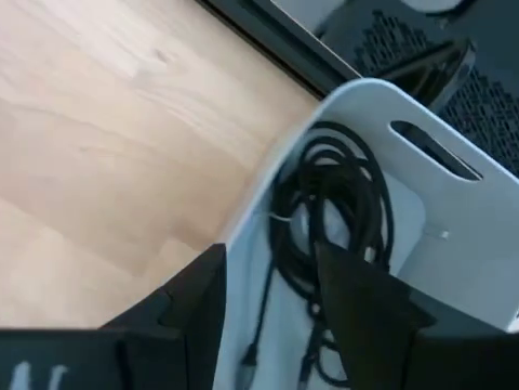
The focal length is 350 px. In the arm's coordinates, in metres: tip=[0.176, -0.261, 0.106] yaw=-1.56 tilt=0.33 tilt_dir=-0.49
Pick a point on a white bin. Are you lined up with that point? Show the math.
White bin: pixel (475, 226)
Where the gripper would land: (226, 212)
Gap right in the image ≈ 0.134 m
Gap up in the image ≈ -0.004 m
Image right, in the arm's axes = (cos(yaw), sin(yaw)) = (cos(-1.56), sin(-1.56)) = (0.011, -1.000)
Image up, in the arm's axes = (-sin(yaw), cos(yaw)) = (1.000, 0.011)
Move = gap right * image right + gap up * image up = 0.134 * (0.011, -1.000) + (-0.004) * (1.000, 0.011) = (-0.003, -0.134) m
Target = tip + move = (0.176, -0.261) + (-0.003, -0.134) = (0.173, -0.395) m
Distance to move = sqrt((-0.003)^2 + (-0.134)^2) = 0.134 m
Lined up (within 0.02 m)? 0.134 >= 0.02, so no
